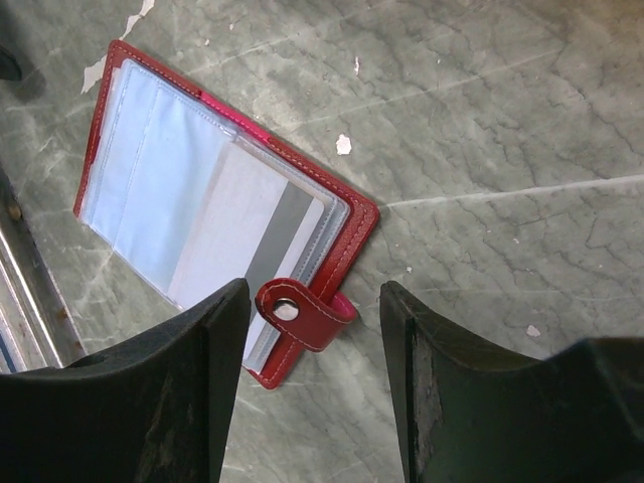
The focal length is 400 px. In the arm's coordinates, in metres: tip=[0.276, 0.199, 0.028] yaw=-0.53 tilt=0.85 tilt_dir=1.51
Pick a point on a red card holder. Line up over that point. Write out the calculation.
Red card holder: at (323, 312)
Where the gripper would land: (321, 283)
Gap right in the picture ≈ 0.004 m
Gap up in the picture ≈ -0.009 m
Picture right, in the arm's axes = (cos(yaw), sin(yaw)) = (cos(-0.53), sin(-0.53)) = (0.863, -0.506)
Picture up, in the arm's axes = (-sin(yaw), cos(yaw)) = (0.506, 0.863)
Move = gap right × picture right + gap up × picture up = 0.004 × (0.863, -0.506) + (-0.009) × (0.506, 0.863) = (-0.001, -0.010) m
New position = tip + move = (0.276, 0.199) + (-0.001, -0.010) = (0.275, 0.189) m
Distance to move = √((-0.001)² + (-0.010)²) = 0.010 m
Lined up before moving (within 0.02 m)? 0.010 < 0.02, so yes
